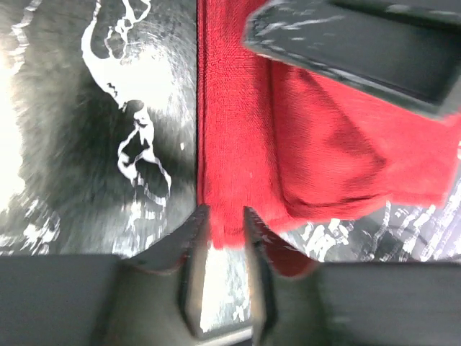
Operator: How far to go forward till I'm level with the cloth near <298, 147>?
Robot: That'd be 5 centimeters.
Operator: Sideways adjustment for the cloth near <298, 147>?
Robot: 4 centimeters to the right, approximately.
